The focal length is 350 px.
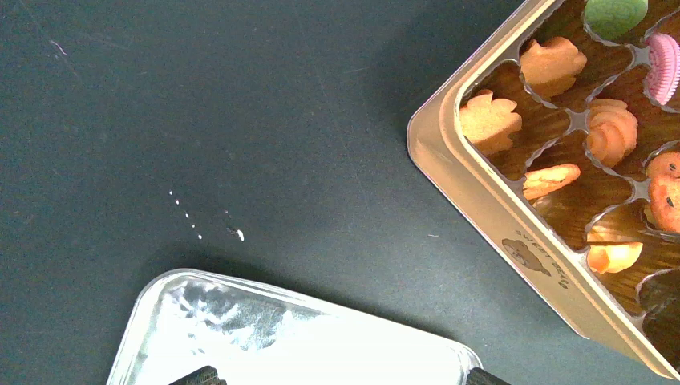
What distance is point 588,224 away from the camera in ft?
0.530

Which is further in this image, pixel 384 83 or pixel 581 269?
pixel 384 83

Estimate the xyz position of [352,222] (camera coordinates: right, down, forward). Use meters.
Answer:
(0.005, 0.015, 0.190)

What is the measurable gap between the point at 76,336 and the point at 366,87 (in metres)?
0.193

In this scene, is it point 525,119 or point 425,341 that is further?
point 425,341

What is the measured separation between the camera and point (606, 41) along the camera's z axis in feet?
0.520

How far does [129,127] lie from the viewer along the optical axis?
0.172 meters

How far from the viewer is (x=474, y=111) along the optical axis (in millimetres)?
166

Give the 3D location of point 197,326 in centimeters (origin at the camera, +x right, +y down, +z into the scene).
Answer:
(-7.3, 6.6, 17.4)

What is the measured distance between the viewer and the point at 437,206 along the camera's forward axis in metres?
0.197

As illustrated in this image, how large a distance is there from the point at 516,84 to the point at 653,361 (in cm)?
14.2

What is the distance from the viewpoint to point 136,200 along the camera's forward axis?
17.3cm

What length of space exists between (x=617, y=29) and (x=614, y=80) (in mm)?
32

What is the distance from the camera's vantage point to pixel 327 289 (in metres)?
0.188

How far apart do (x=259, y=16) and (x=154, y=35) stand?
5.4cm

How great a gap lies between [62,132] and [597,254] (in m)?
0.264

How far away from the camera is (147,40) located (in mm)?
174

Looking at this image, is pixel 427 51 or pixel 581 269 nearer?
pixel 581 269

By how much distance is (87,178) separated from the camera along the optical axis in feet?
0.555

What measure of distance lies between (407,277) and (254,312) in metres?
0.084

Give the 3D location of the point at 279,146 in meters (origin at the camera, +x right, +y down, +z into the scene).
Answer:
(-0.033, -0.026, 0.184)
